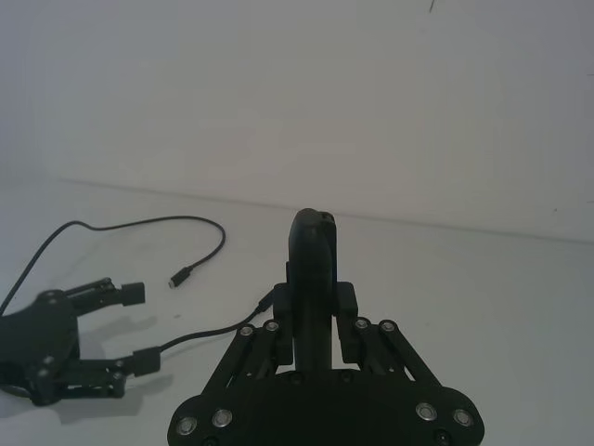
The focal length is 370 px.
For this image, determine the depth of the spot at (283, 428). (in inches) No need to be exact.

4 in

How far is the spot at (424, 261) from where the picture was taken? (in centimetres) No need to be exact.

62 cm

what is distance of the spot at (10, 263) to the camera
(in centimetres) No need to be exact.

57 cm

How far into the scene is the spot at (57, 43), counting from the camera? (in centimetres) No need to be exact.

71 cm

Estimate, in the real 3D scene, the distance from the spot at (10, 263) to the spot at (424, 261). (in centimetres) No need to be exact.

67 cm

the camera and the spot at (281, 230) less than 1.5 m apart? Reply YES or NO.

YES

